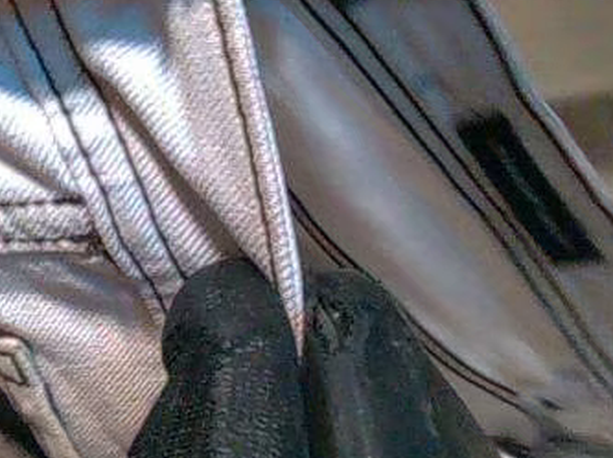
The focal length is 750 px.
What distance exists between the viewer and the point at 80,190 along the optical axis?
98 mm

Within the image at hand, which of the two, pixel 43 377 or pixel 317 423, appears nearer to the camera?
pixel 317 423

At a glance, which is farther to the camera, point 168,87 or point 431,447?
point 168,87

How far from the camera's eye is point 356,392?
67mm

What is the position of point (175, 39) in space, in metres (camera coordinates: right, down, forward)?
(-0.015, -0.022, 0.086)

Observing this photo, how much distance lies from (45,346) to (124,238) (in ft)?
0.097

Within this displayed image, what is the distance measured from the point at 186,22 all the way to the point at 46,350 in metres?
0.060

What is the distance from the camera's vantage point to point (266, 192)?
0.088 m

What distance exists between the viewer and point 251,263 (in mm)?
87

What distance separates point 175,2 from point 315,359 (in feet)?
0.140

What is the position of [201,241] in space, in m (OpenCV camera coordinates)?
(-0.014, 0.002, 0.094)

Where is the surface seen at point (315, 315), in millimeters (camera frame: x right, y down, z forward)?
(1, 9, 78)

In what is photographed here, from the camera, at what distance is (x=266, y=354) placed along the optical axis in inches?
2.84

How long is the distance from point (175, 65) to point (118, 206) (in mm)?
21

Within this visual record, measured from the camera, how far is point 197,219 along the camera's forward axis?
0.311ft

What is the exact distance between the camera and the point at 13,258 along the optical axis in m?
0.106

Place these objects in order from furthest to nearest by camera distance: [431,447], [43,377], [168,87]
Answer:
1. [43,377]
2. [168,87]
3. [431,447]

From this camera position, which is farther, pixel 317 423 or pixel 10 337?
pixel 10 337

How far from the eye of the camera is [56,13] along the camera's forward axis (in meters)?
0.087

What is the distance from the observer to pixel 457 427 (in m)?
0.066

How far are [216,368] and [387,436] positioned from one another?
17mm

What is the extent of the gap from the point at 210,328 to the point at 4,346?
55mm

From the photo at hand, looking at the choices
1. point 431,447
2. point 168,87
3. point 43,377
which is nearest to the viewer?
point 431,447
